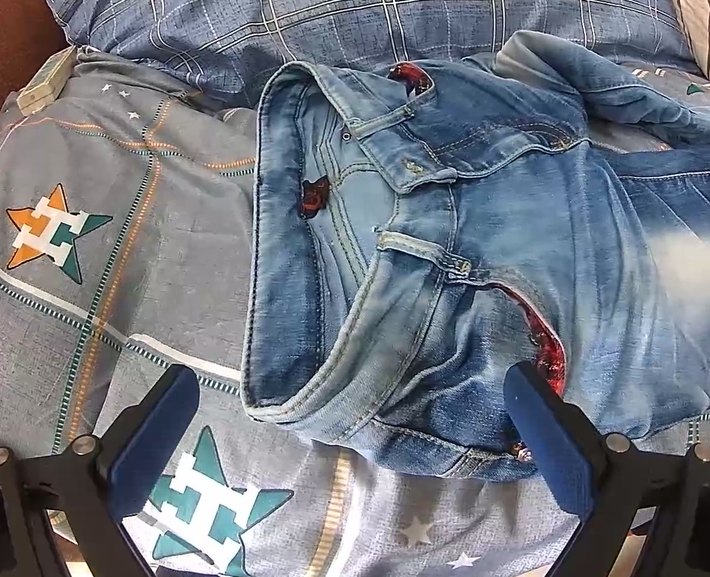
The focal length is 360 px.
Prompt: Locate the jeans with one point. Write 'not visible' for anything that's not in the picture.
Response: column 516, row 252

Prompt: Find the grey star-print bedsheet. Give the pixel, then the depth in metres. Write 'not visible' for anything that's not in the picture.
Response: column 75, row 299, 0.191 metres

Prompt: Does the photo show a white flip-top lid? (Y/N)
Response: N

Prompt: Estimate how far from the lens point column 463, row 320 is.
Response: 0.156 metres

